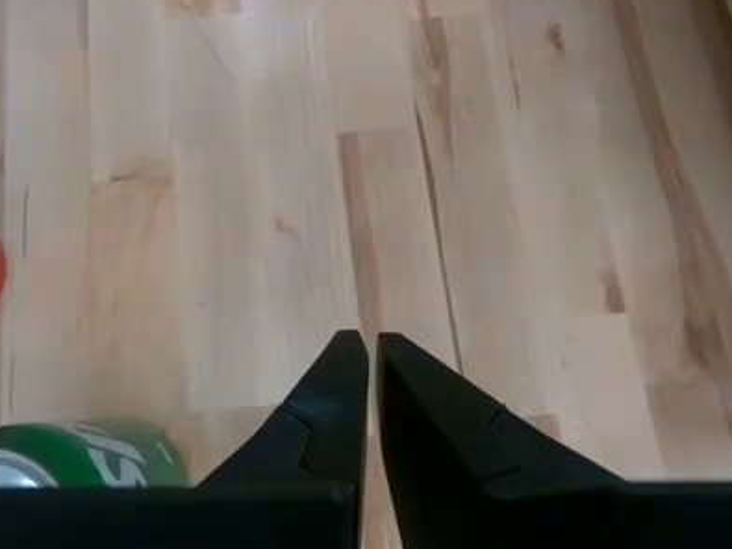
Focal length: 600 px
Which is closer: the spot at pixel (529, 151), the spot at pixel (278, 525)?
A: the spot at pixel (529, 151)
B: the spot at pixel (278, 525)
B
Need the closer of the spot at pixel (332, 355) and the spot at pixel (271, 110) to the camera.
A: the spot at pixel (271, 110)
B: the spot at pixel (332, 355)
B
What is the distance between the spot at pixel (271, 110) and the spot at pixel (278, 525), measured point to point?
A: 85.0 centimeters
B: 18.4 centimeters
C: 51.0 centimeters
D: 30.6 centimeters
D
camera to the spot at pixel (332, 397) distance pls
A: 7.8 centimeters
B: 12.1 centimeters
A
